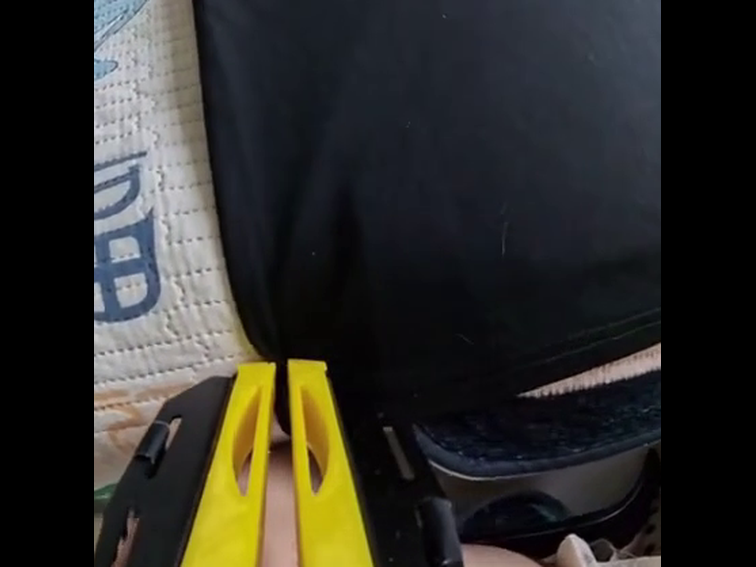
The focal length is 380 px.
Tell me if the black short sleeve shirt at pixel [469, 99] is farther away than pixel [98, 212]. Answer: Yep.
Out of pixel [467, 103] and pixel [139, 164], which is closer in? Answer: Pixel [139, 164].
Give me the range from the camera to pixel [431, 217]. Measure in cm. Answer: About 29.1 centimeters.
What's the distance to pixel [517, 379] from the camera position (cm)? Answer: About 29.9 centimeters.
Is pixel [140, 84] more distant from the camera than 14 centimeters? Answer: Yep.
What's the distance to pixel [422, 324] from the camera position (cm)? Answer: About 28.5 centimeters.
